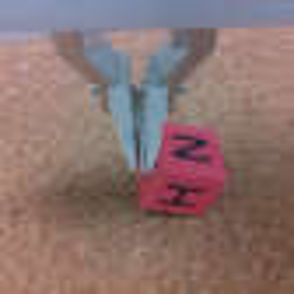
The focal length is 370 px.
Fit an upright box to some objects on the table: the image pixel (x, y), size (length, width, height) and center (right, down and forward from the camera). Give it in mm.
1. red letter cube: [187, 176], [46, 38, 39], [17, 13, 200] mm

